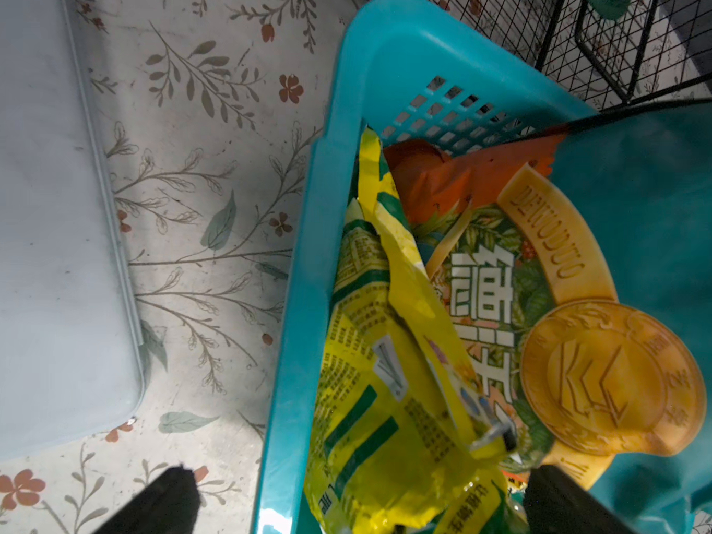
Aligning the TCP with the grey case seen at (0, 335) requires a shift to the left.
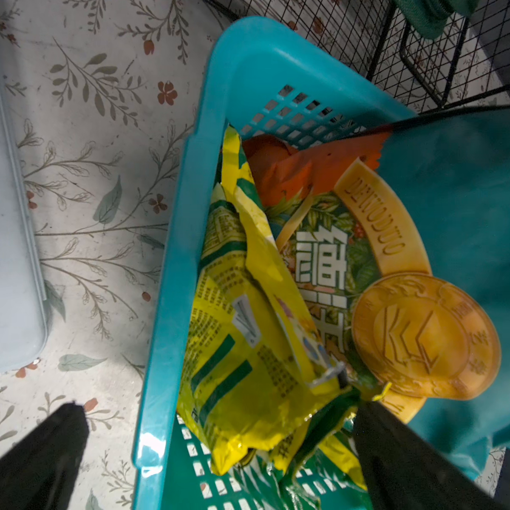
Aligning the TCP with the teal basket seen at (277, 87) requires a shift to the right.
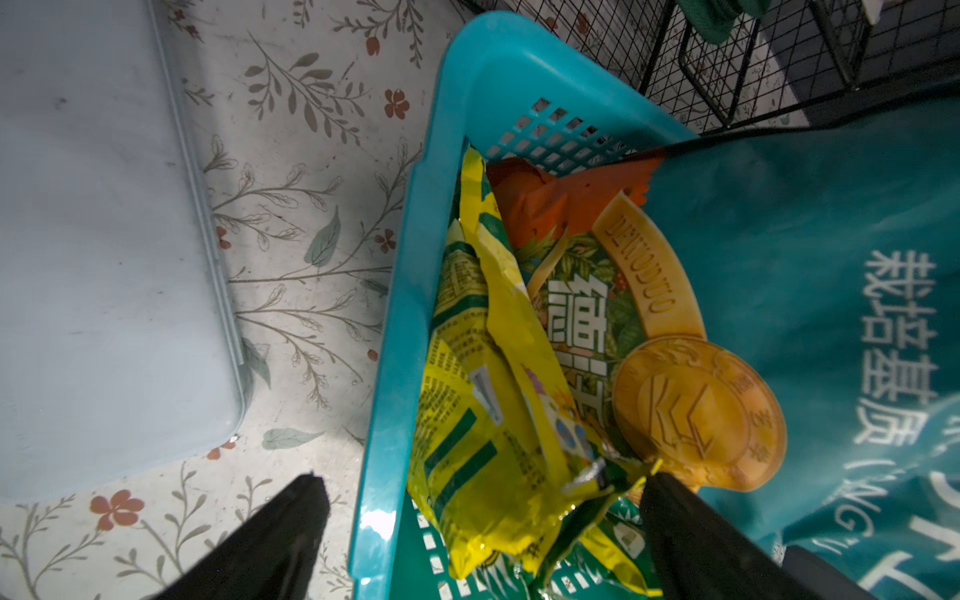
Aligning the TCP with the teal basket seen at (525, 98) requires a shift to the right.
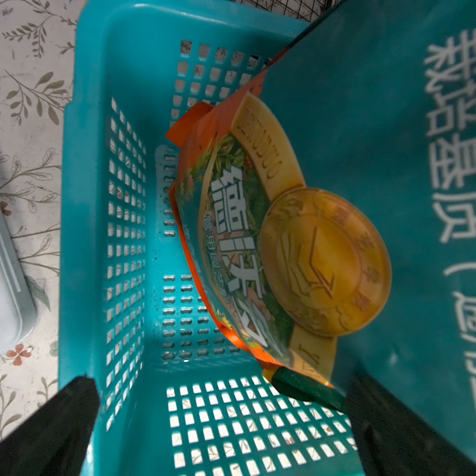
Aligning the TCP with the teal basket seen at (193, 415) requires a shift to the left.
